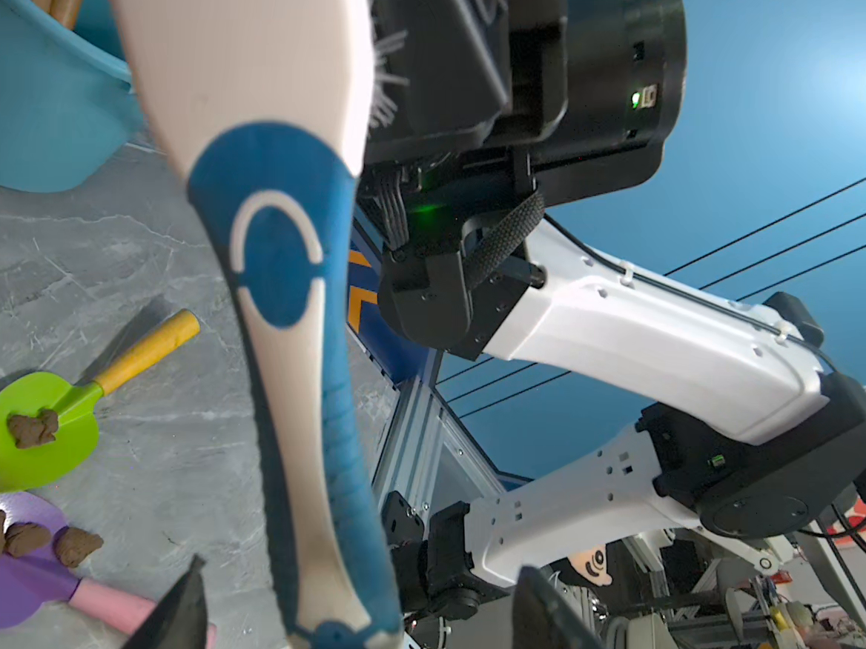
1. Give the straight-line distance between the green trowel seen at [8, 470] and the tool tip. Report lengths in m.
0.341 m.
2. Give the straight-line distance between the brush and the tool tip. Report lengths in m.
0.065 m.
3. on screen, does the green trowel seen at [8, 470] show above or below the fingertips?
Above.
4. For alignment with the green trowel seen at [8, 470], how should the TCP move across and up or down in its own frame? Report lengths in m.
Left: 0.238 m, down: 0.151 m.
